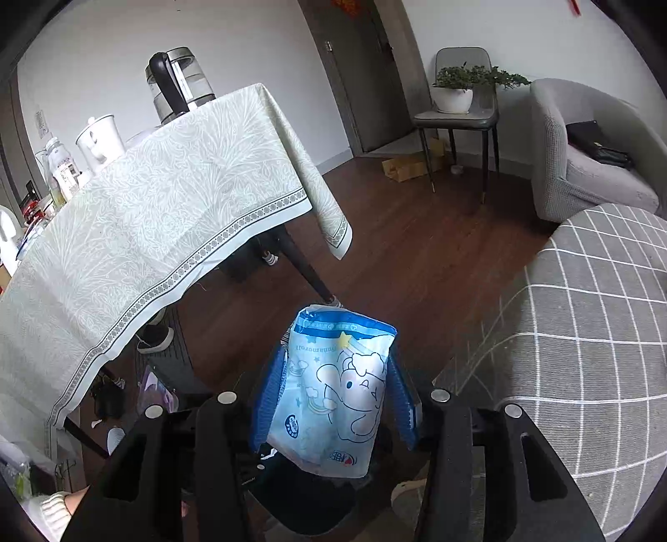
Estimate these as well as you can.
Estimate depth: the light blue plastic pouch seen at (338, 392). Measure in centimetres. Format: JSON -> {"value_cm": 10.5}
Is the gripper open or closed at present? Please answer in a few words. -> Closed around a pouch
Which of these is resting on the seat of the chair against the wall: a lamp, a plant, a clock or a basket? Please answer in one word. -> Plant
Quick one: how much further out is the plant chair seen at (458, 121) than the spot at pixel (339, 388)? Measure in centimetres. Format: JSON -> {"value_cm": 79.2}
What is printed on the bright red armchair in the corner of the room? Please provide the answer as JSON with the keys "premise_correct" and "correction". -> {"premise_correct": false, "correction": "The armchair is grey rather than bright red, and no print is visible on it."}
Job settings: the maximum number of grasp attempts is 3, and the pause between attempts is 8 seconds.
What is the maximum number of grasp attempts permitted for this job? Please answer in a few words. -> 3 grasp attempts
